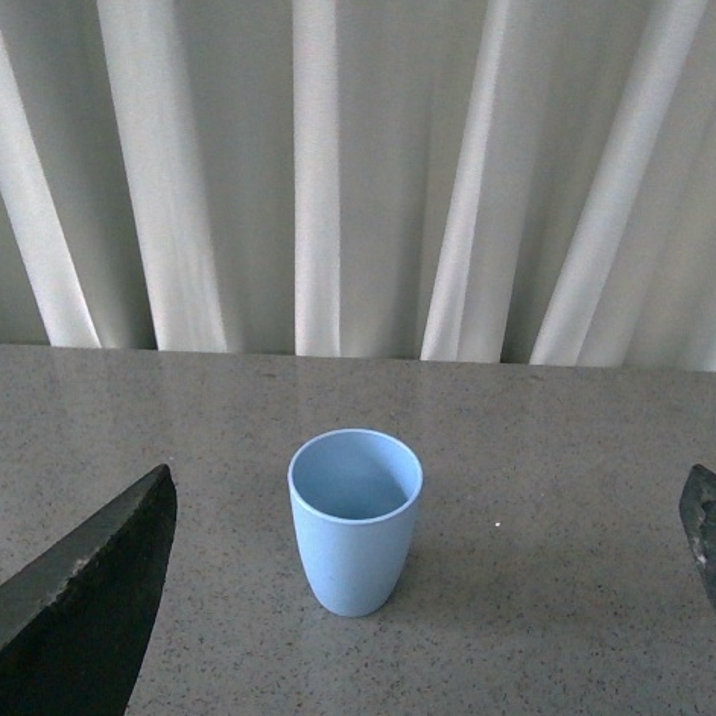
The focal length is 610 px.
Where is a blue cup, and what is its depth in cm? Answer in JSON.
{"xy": [354, 479], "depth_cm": 40.7}
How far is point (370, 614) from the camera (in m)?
0.40
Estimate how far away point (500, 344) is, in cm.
65.5
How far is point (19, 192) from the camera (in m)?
0.56
